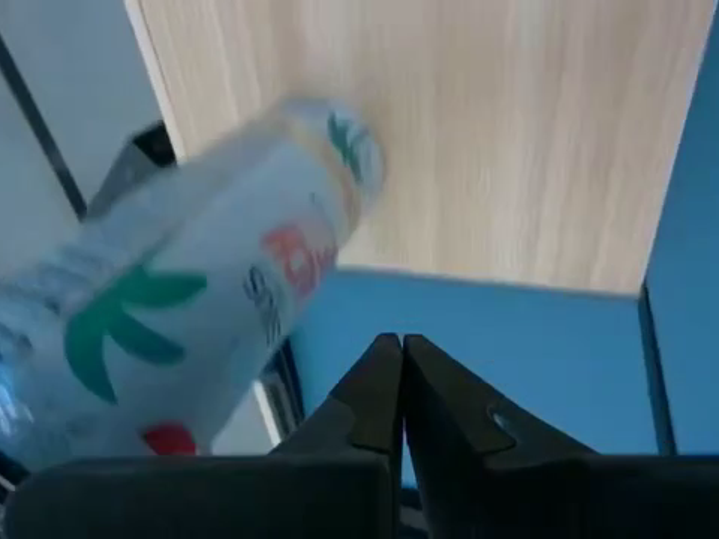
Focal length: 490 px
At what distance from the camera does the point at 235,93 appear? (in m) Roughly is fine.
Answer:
0.19
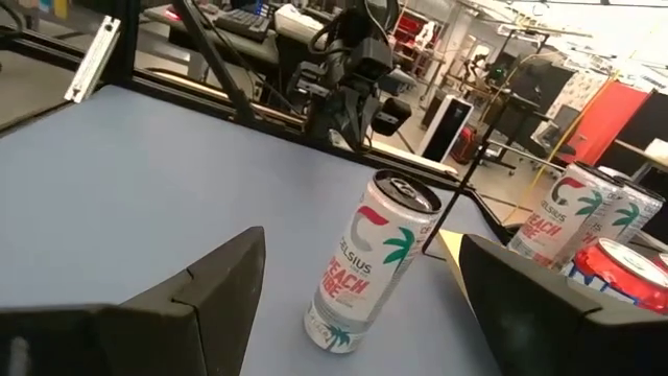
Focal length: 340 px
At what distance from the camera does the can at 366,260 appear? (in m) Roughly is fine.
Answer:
0.24
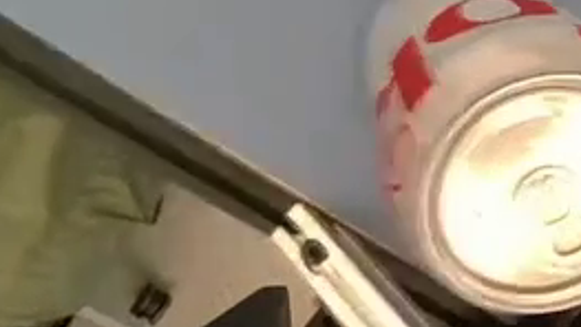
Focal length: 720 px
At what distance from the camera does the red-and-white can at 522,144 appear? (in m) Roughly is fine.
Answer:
0.14
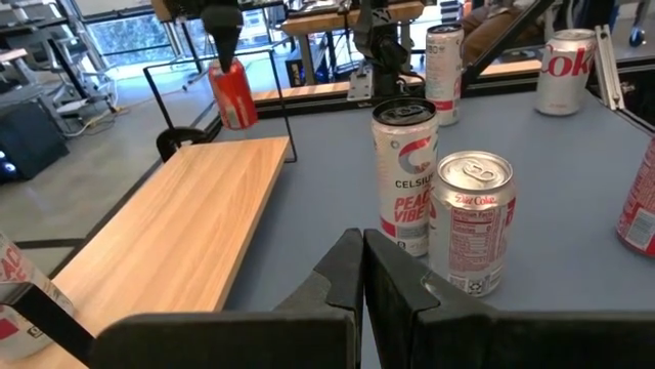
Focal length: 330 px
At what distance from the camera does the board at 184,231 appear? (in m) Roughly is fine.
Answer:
0.37
